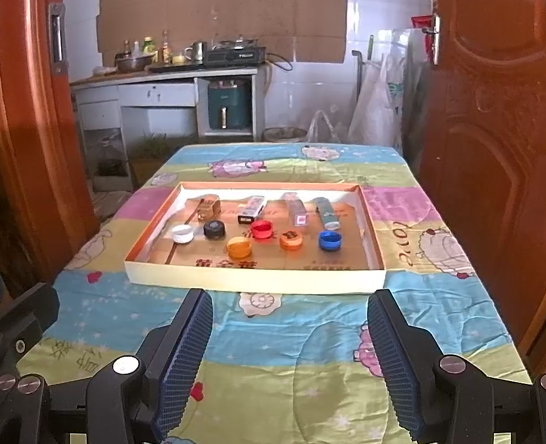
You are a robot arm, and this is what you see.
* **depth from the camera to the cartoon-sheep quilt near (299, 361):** 30.2cm
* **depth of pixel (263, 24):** 202.8cm
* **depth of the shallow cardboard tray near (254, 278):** 37.5cm
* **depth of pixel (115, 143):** 206.5cm
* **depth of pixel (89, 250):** 45.1cm
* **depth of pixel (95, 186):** 220.9cm
